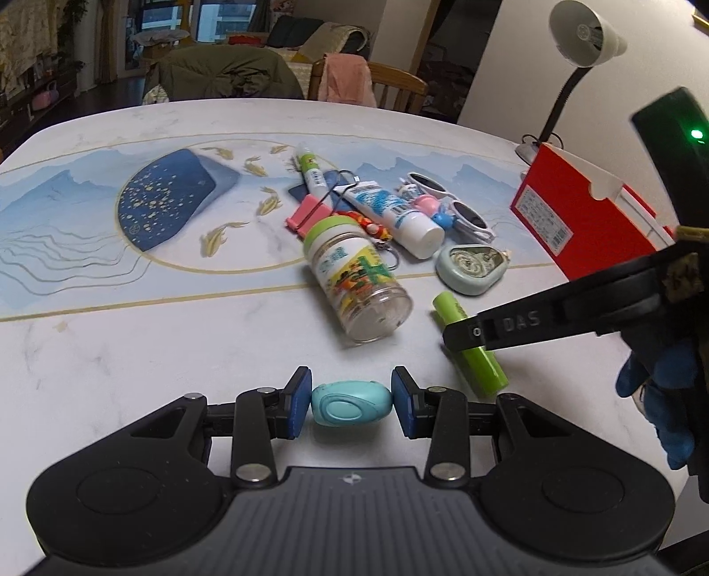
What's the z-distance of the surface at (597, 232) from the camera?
Approximately 11.5 inches.

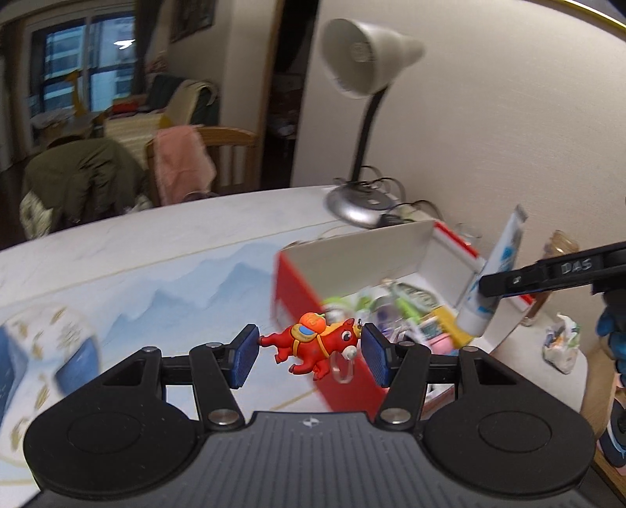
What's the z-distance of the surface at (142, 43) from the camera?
Approximately 116.6 inches.

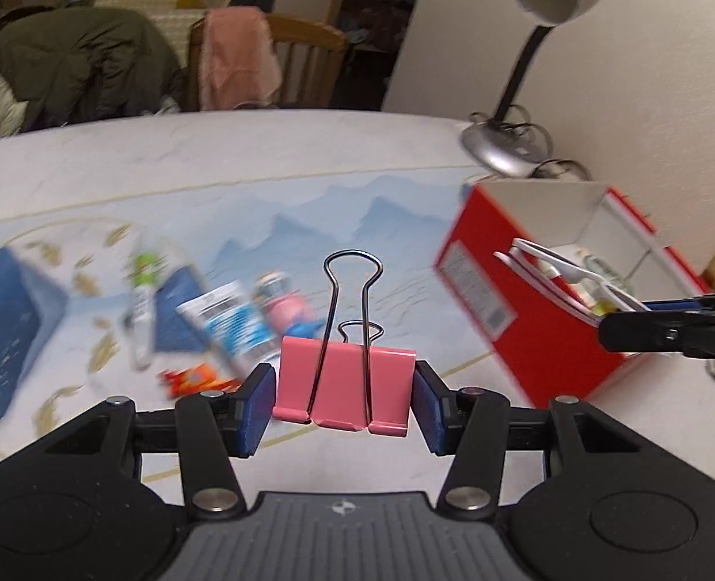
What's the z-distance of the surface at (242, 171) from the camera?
Approximately 19.2 inches.

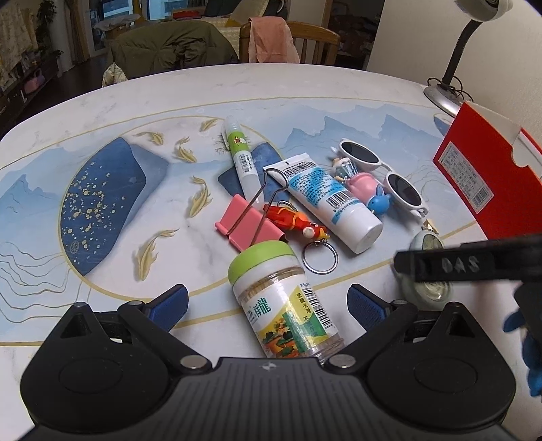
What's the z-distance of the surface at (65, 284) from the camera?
Approximately 6.3 inches.

